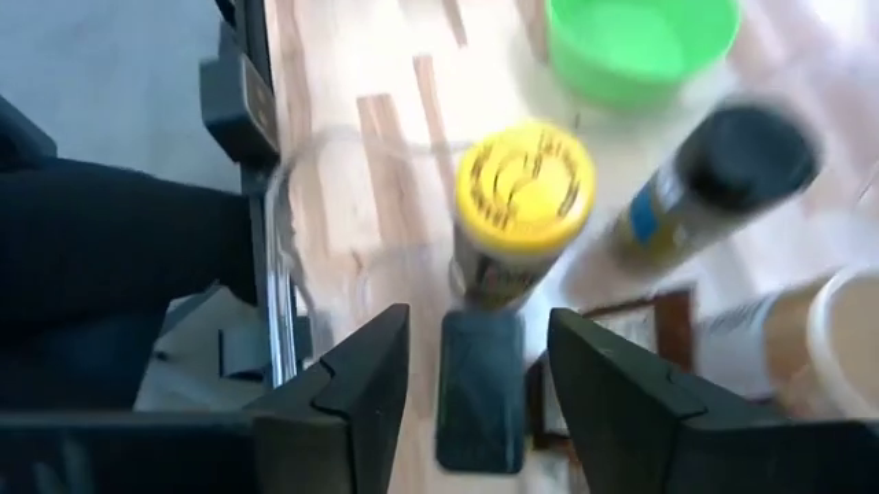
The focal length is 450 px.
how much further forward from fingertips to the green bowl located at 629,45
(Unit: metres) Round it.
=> 0.25 m.
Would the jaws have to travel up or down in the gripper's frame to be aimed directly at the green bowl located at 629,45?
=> Up.
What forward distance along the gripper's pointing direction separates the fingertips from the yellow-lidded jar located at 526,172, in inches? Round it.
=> 2 in.
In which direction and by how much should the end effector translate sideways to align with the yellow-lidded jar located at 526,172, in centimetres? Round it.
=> Right by 2 cm.
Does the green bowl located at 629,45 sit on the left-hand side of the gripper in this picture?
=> No.
